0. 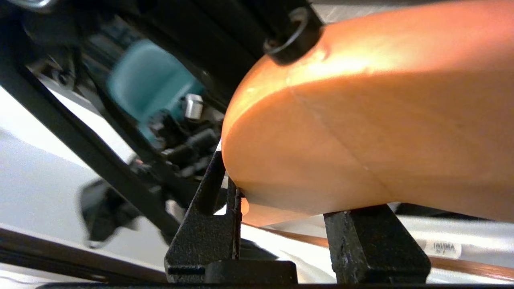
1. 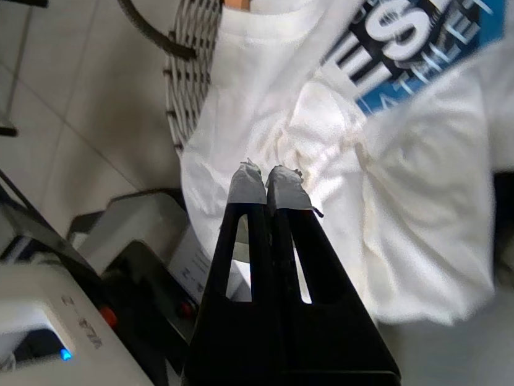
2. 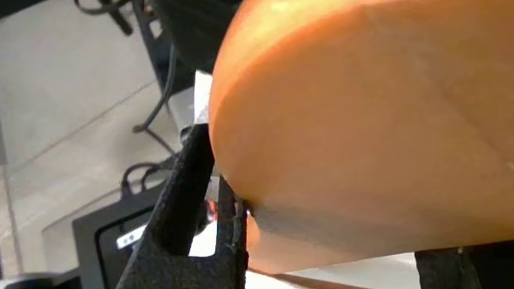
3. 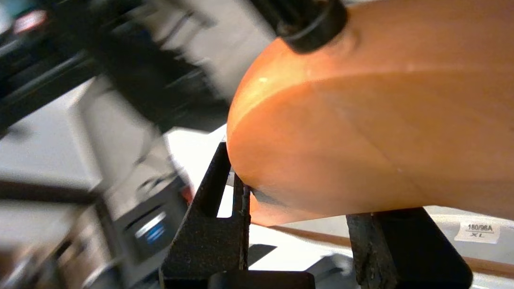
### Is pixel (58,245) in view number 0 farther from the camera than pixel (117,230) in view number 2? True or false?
true

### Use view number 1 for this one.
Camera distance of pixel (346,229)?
0.285 m

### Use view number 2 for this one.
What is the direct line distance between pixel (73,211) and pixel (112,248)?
0.762 m

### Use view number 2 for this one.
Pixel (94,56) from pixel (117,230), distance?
1.015 m

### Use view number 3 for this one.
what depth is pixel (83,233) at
1.355 m

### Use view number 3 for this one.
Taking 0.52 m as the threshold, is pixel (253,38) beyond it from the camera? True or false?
true

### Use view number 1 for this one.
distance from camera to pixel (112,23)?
0.904 m

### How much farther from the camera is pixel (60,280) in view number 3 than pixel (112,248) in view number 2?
0.773 m

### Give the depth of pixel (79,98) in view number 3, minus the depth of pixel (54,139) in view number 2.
0.246 m

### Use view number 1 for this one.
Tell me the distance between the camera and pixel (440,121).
0.266 m

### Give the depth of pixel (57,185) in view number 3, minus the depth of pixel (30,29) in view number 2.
-0.339 m

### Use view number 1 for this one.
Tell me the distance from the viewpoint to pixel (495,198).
0.259 m

